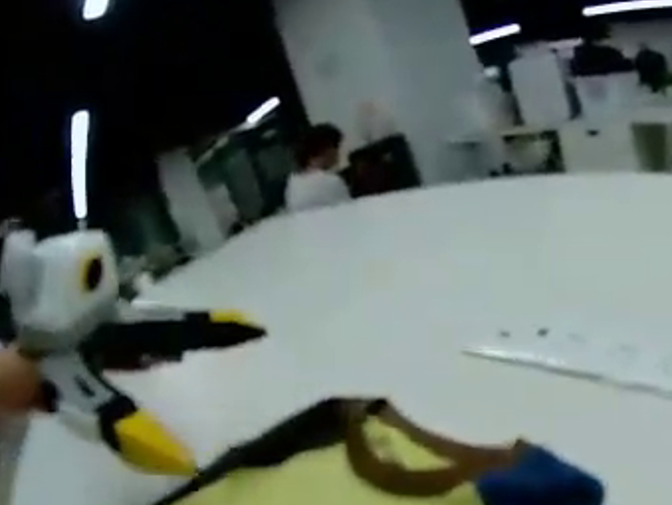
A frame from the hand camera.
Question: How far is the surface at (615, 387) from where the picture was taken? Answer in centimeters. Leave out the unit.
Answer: 21.7

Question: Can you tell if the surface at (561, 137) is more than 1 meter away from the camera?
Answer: yes

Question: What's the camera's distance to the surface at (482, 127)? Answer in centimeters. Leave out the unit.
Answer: 231.2

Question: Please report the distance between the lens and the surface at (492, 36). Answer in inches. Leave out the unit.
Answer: 176.0

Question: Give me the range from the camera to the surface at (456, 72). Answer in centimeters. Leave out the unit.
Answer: 278.0

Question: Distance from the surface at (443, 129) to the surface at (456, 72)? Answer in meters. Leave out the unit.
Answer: 0.521

